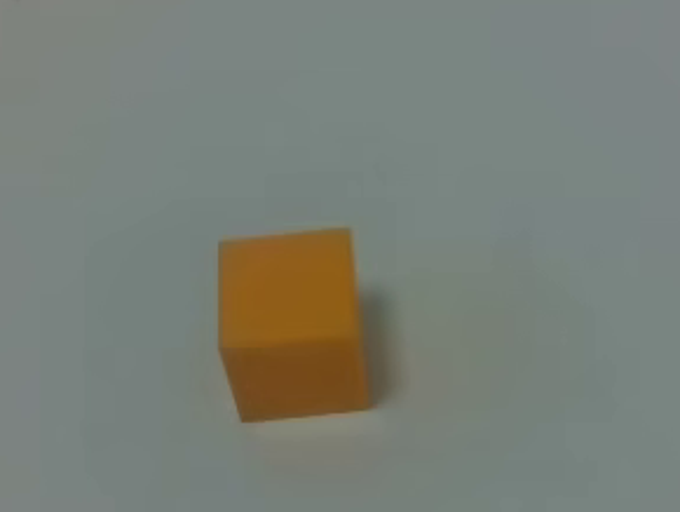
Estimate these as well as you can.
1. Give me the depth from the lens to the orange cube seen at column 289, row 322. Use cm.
Its depth is about 39.0 cm.
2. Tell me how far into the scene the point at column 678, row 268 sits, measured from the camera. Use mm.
Roughly 440 mm.
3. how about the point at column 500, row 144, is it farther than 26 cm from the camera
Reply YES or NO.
YES
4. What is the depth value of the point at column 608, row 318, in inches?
Estimated at 17.0 in.
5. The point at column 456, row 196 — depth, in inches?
Around 18.5 in.
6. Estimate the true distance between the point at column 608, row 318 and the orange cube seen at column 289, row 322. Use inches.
Straight line: 4.1 in.
